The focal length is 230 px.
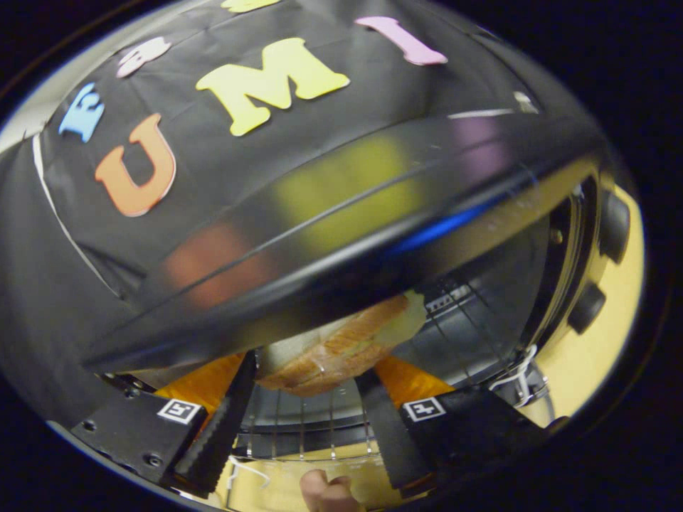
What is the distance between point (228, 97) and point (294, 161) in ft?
0.98

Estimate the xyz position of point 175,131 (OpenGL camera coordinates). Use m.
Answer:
(-0.431, 0.407, -0.426)

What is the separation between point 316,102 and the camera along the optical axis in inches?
17.82

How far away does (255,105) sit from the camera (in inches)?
17.37

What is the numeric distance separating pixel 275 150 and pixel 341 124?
17.3cm

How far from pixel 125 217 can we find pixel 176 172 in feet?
0.79

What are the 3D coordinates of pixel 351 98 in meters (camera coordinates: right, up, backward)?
(0.044, 0.448, -0.452)

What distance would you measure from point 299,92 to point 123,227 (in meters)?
0.68

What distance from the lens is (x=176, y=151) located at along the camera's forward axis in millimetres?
447

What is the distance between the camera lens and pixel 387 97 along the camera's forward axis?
17.80 inches

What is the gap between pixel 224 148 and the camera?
468 millimetres

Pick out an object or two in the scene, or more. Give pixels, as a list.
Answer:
- small square black-and-white marker [179, 410]
- toaster oven [343, 235]
- pale yellow tabletop [592, 348]

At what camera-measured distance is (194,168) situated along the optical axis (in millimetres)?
471

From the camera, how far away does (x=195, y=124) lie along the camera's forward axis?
1.419 ft

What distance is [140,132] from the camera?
39.5cm
